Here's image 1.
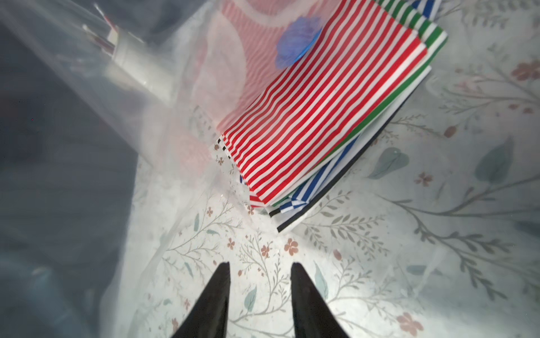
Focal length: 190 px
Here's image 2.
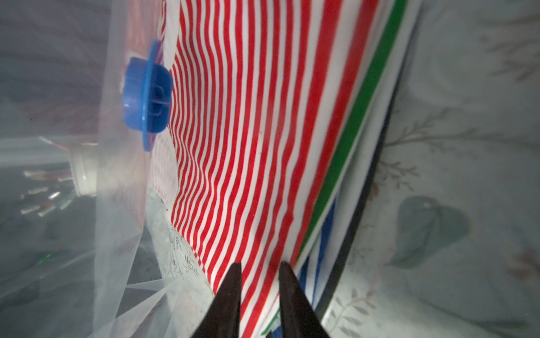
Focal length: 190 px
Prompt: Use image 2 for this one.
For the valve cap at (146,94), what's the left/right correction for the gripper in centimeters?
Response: left 5.2 cm

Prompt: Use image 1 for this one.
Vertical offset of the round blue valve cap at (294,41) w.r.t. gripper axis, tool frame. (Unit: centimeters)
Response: up 10.8 cm

